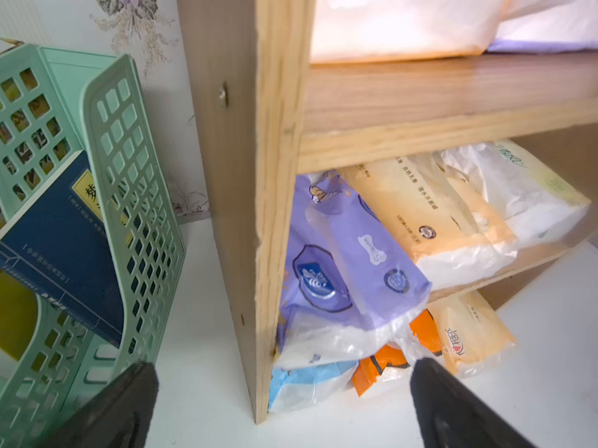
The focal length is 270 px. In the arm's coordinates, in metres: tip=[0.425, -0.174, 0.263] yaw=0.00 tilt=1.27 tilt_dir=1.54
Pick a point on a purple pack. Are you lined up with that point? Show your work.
Purple pack: at (355, 290)
Where the gripper would land if it went straight down: below the image
Error right in the image ~ 0.043 m
Error up in the image ~ 0.052 m
Image right, in the arm's axes = (cos(yaw), sin(yaw)) = (cos(0.00), sin(0.00)) = (1.000, 0.000)
Image up, in the arm's axes = (-sin(yaw), cos(yaw)) = (0.000, 1.000)
Move = error right * image right + error up * image up = 0.043 * (1.000, 0.000) + 0.052 * (0.000, 1.000) = (0.043, 0.052) m
Goal = tip + move = (0.425, -0.174) + (0.043, 0.052) = (0.468, -0.122) m
Distance to move = sqrt(0.043**2 + 0.052**2) = 0.067 m
Lined up (within 0.02 m)? 0.067 >= 0.02, so no
